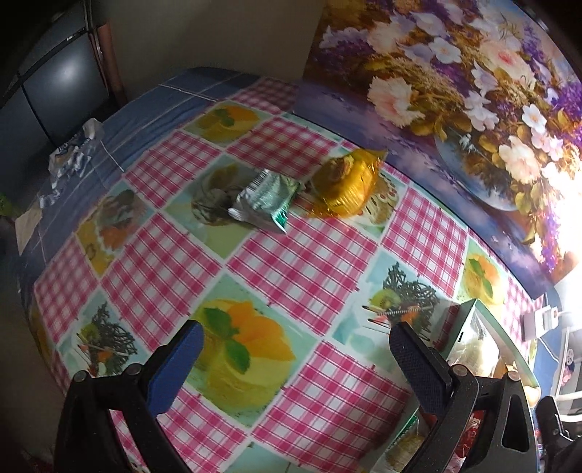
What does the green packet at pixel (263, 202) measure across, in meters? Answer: I'd put it at 0.054 meters.
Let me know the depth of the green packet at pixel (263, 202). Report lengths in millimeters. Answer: 225 millimeters from the camera.
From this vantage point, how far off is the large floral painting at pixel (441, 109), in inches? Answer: Approximately 7.9 inches.
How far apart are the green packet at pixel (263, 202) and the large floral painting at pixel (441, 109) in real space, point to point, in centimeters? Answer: approx 26.7 centimeters
